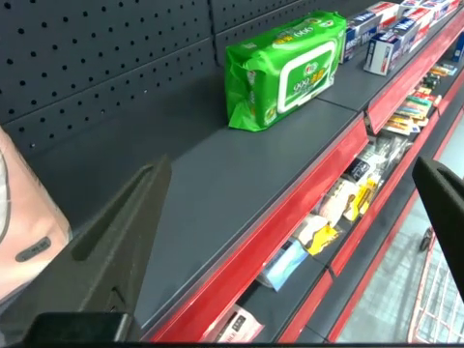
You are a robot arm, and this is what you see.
- Judging by the image, how wide do you think the green wipes pack seen at (281, 68) is? No need to be exact. Don't use digits.
- One hundred nine millimetres
- Which of these two is further from the camera: the bare shelf, the pink-white pack seen at (0, 214)?
- The bare shelf
- depth of the green wipes pack seen at (281, 68)
No need to be exact. Don't use digits.
- Three hundred eighty-nine millimetres
